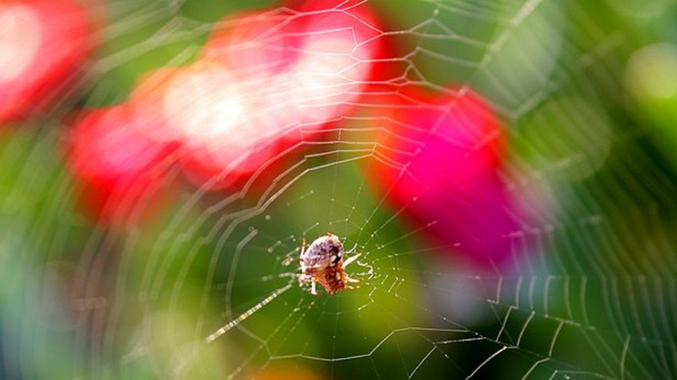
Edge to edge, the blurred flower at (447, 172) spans 3.4 cm.
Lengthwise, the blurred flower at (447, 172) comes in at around 5.3 cm.
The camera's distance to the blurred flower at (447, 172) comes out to 37.4 cm.
